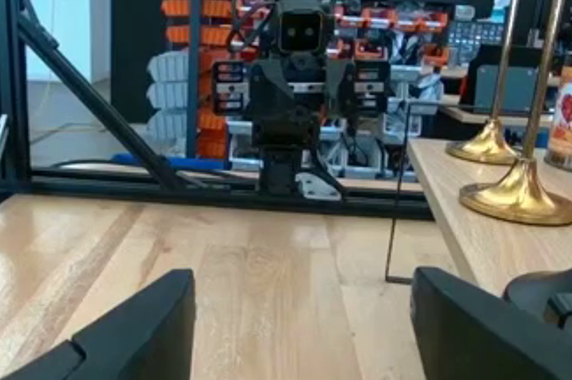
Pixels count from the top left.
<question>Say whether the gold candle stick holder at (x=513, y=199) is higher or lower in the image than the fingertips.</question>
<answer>In the image, the gold candle stick holder at (x=513, y=199) appears higher than the fingertips.</answer>
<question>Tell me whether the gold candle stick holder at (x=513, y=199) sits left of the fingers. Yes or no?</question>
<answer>no</answer>
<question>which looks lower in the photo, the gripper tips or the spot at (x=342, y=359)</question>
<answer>The spot at (x=342, y=359) is lower in the photo.</answer>
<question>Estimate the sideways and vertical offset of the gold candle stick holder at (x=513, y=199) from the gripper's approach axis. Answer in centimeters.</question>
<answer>It's 14.1 cm to the right and 6.2 cm down in the gripper's frame.</answer>
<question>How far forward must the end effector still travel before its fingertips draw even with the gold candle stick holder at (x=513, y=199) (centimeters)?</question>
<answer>Something like 21.0 cm.</answer>
